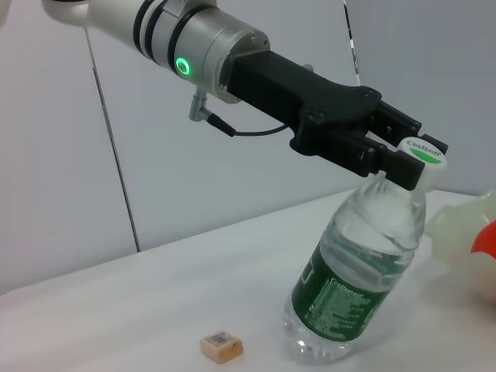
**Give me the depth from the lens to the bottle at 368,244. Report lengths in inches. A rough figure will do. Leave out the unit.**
15

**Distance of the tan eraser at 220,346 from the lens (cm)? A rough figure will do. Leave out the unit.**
48

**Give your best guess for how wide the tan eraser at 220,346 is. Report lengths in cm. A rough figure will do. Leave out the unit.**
3

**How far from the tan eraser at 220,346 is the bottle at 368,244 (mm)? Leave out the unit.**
165

